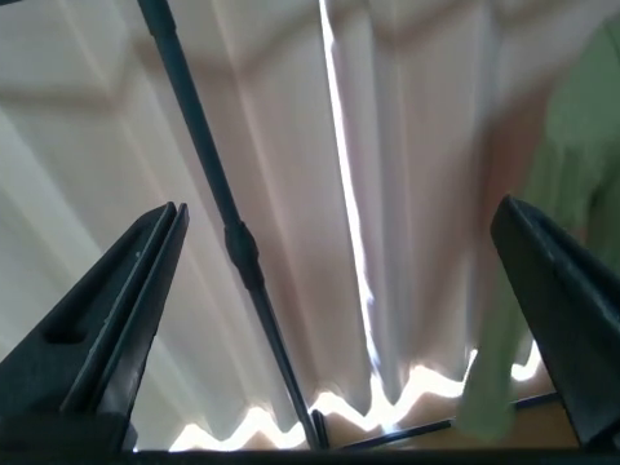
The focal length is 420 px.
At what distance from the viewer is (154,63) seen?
0.488m

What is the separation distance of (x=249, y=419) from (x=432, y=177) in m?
0.845

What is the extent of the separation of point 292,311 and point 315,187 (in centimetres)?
34.7

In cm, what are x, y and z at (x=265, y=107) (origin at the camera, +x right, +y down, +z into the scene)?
(-6.2, -17.4, 59.3)

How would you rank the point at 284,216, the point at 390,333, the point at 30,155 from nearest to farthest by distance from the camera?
the point at 30,155 < the point at 284,216 < the point at 390,333

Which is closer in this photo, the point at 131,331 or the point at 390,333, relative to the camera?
the point at 131,331

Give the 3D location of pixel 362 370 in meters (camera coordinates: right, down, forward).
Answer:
(0.123, 0.325, 1.009)

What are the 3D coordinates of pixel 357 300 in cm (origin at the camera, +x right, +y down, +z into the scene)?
(9.2, 13.2, 83.5)

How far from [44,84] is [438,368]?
1.057m

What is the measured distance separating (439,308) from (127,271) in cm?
90.1

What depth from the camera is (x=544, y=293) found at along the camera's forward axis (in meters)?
0.130

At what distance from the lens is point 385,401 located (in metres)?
1.129

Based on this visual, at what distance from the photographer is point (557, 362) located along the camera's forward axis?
125mm

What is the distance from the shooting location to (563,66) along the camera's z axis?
24.08 inches

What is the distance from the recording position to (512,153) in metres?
0.698

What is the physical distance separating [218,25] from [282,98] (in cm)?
11.8

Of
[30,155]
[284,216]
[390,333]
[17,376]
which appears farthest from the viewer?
[390,333]

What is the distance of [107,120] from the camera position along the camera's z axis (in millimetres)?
567

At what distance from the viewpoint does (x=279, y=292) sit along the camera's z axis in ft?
2.805

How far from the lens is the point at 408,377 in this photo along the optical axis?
3.750 feet

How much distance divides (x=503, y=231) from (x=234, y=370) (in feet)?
3.123

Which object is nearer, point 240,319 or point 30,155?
point 30,155

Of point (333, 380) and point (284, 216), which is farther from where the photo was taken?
point (333, 380)
